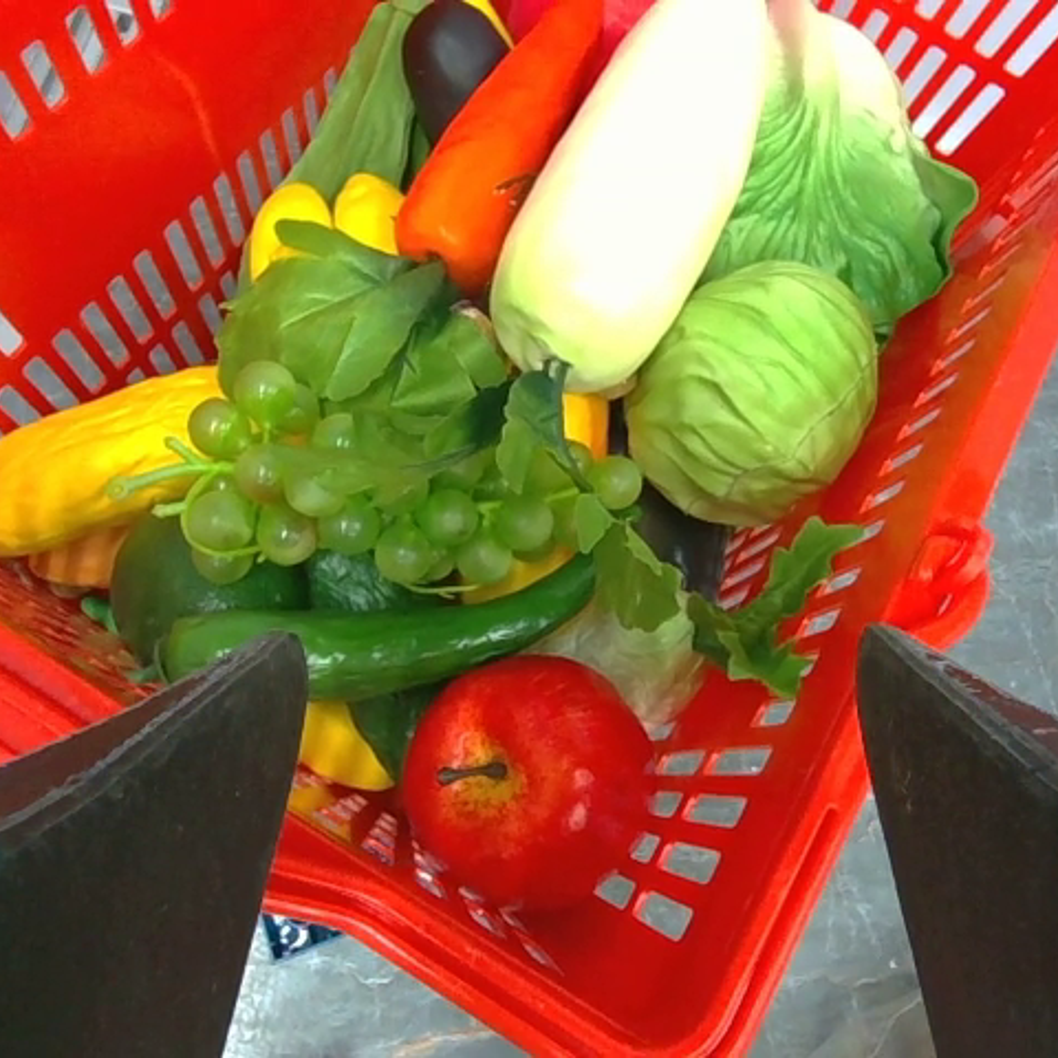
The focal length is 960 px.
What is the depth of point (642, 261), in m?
0.29
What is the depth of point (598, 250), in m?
0.29
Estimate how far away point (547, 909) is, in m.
0.28
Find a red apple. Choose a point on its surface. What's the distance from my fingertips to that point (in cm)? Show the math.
Where the fingertips would meet: at (577, 651), depth ≈ 14.9 cm
Red apple: at (523, 772), depth ≈ 27.3 cm
Ahead = object depth - fingertip depth = 27.3 - 14.9 = 12.4 cm
Right of the fingertips ≈ -1.7 cm
Down from the fingertips ≈ 5.0 cm
Total distance = √(ahead² + right² + down²) = √(12.4² + (-1.7)² + 5.0²) = 13.5 cm
